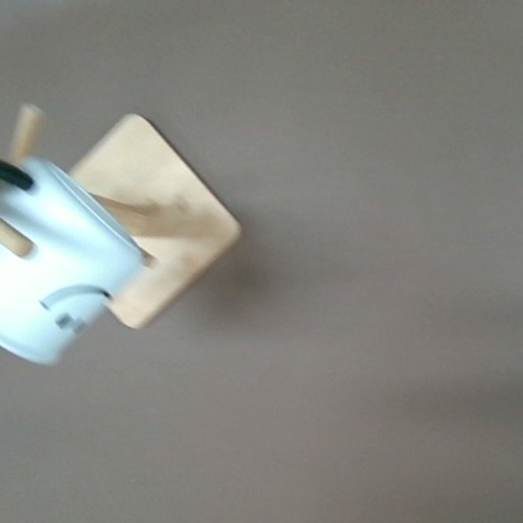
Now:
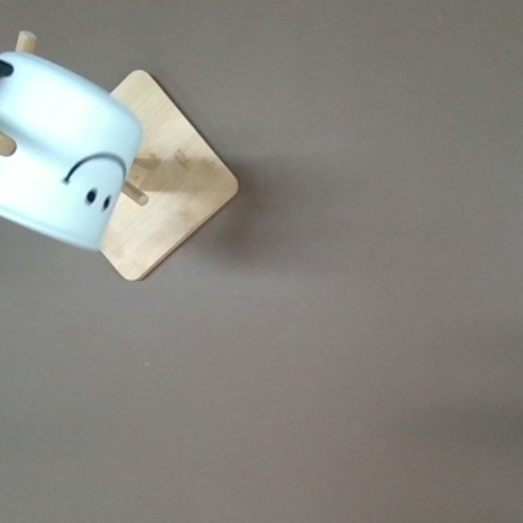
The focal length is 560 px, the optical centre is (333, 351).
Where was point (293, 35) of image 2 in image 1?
[290, 76]
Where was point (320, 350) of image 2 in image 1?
[327, 391]
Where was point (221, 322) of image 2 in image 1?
[226, 366]
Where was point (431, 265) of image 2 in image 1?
[436, 304]
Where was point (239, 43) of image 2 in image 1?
[236, 86]
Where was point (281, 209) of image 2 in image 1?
[284, 252]
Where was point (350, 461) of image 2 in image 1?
[361, 500]
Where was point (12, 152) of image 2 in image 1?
[28, 251]
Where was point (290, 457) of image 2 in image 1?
[300, 498]
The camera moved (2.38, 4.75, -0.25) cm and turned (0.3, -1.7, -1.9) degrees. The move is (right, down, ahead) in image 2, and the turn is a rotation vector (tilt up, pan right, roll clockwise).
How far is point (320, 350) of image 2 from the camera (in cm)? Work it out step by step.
In image 1: (327, 391)
Lens distortion: small
Without the rotation = (327, 391) rotated by (-0.3, 1.7, 1.9) degrees = (342, 394)
Parallax in y = 394 - 350 = 44 px
Pixels from centre = 394 - 351 = 43 px
Depth = (focal length * move down - pixels from centre * move ahead) / parallax = (560 * 4.75 - 43 * (-0.25)) / 44 = (2660 - (-10.75)) / 44 = 2670.75 / 44 = 60.7 cm
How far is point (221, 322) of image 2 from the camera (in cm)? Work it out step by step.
In image 1: (226, 366)
Lens distortion: small
Without the rotation = (226, 366) rotated by (-0.3, 1.7, 1.9) degrees = (243, 366)
Parallax in y = 366 - 322 = 44 px
Pixels from centre = 366 - 351 = 15 px
Depth = (focal length * move down - pixels from centre * move ahead) / parallax = (560 * 4.75 - 15 * (-0.25)) / 44 = (2660 - (-3.75)) / 44 = 2663.75 / 44 = 60.5 cm
